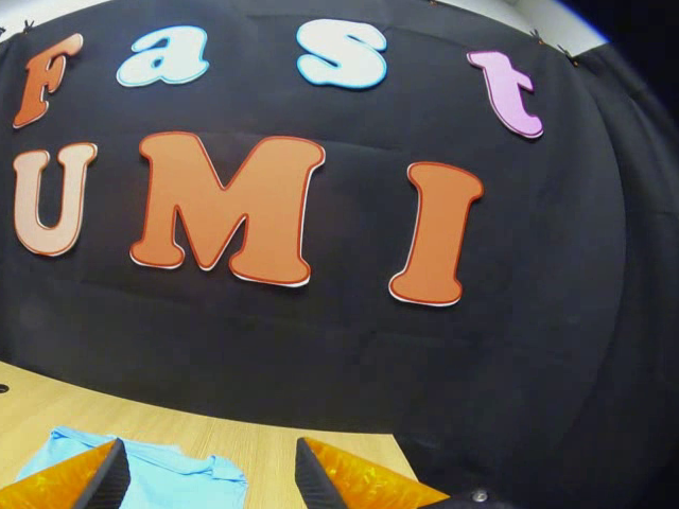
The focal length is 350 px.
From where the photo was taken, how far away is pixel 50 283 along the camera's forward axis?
50.0cm

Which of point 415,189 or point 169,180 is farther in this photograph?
point 415,189

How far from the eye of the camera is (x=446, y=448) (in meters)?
0.626

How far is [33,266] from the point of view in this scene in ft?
1.611

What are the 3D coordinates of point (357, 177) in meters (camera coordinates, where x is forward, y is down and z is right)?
(0.578, -0.148, 0.037)

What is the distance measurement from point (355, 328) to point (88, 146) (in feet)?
2.138

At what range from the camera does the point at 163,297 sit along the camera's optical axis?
538mm

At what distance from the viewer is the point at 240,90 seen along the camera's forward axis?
573 millimetres

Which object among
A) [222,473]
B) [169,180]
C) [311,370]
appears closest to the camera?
[222,473]

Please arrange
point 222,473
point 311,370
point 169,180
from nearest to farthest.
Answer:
point 222,473 → point 169,180 → point 311,370

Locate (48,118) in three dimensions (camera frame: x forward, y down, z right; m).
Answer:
(0.488, -0.383, -0.580)

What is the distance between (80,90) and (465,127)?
2.680 feet

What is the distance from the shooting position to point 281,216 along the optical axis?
0.555 m

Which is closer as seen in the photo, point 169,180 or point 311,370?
point 169,180

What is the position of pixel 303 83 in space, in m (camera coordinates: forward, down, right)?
(0.585, -0.374, -0.034)

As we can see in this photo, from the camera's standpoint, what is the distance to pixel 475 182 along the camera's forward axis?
60.6 cm

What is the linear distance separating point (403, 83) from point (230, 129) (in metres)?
0.367

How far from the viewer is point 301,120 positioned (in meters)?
0.578

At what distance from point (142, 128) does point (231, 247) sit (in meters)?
0.329

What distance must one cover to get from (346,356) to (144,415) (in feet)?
1.366

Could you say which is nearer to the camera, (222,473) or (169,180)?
(222,473)

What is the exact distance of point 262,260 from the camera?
21.77 inches

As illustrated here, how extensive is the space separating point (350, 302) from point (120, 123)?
23.28 inches
